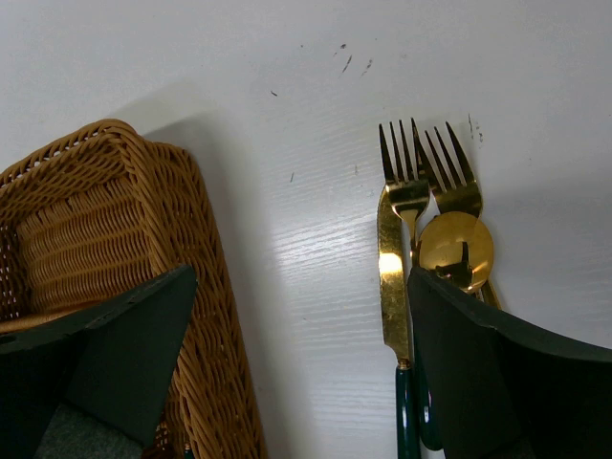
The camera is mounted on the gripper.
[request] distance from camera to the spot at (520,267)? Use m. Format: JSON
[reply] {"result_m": 0.197}
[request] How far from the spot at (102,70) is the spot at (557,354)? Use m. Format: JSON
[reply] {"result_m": 0.395}
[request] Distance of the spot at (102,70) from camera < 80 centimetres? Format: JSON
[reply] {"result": true}
